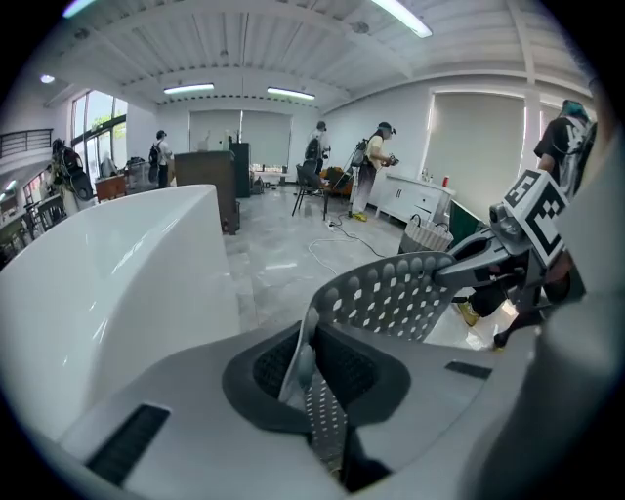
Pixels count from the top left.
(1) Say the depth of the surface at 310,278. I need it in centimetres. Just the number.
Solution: 94.8
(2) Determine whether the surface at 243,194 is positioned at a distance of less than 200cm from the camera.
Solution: No
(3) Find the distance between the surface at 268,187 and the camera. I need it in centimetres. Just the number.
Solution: 396.7
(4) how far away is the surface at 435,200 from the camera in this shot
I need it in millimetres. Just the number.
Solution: 1523
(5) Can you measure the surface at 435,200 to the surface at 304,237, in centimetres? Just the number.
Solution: 174.8
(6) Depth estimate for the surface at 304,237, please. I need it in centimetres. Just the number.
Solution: 144.5
